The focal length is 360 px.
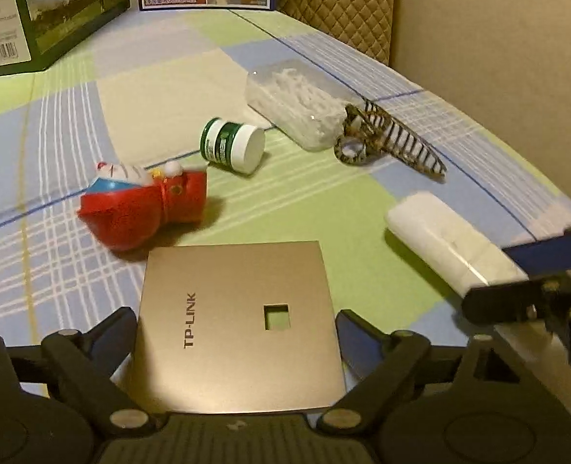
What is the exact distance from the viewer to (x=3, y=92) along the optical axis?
306mm

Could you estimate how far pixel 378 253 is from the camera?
20.0 centimetres

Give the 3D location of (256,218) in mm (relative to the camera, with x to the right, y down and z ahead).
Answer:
(-17, -8, 210)

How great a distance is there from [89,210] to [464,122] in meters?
0.326

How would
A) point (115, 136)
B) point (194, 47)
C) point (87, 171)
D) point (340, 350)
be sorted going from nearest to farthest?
point (340, 350)
point (87, 171)
point (115, 136)
point (194, 47)

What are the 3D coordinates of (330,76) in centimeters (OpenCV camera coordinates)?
(4.9, -15.5, 34.3)

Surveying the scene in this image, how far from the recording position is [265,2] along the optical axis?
481mm

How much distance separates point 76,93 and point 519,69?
81.0 cm

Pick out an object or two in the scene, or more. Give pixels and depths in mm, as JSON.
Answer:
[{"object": "leopard-print hair clip", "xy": [386, 140], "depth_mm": 249}, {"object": "flat gold TP-LINK panel", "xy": [236, 306], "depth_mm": 152}, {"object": "green-and-white jar", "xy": [231, 144], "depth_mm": 216}]

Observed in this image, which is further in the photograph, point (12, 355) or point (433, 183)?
point (433, 183)

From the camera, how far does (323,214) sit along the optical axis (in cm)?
21.6

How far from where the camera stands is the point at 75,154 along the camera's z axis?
0.238 metres

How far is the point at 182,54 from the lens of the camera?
365 mm

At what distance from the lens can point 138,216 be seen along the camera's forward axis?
164 millimetres

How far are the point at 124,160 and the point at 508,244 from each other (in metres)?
0.272

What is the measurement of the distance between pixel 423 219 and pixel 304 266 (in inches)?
2.66

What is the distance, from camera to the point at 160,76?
12.74 inches

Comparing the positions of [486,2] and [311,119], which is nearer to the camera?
[311,119]
